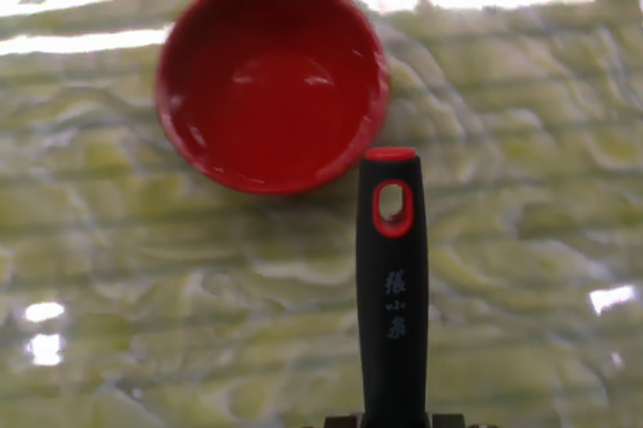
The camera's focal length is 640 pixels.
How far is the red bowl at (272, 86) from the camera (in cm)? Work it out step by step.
True span: about 16.1 cm
Opposite edges: (156, 97), (387, 97)
Span in pixels = 387 - 156 = 231 px
Distance from the camera = focal length * true span / span in pixels = 640 * 16.1 / 231 = 44.6 cm
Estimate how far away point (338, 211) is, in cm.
49.1
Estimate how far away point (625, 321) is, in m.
0.486
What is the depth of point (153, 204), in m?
0.486
